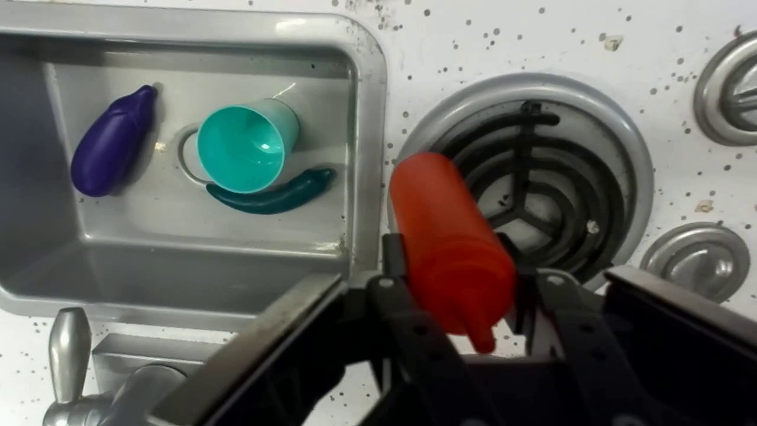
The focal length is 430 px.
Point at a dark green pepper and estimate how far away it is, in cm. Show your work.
Pixel: (281, 200)
Edges: (221, 202), (329, 185)
Size in the image = √((329 − 221)² + (202 − 185)²) = 109 px
Physical size ≈ 7.8 cm
Depth = focal length × physical size ÷ size in the image = 430 × 7.8 ÷ 109 = 30.8 cm
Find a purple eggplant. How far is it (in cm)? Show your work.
Pixel: (112, 145)
Edges: (85, 194), (142, 86)
Size in the image = √((142 − 85)² + (194 − 86)²) = 122 px
Physical size ≈ 8.5 cm
Depth = focal length × physical size ÷ size in the image = 430 × 8.5 ÷ 122 = 30.0 cm
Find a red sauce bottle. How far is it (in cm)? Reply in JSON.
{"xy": [437, 219], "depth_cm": 15.0}
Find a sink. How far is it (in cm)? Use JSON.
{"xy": [369, 119], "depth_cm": 21.9}
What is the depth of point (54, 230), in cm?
31.7
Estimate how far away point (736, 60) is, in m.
0.191
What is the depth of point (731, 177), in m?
0.215
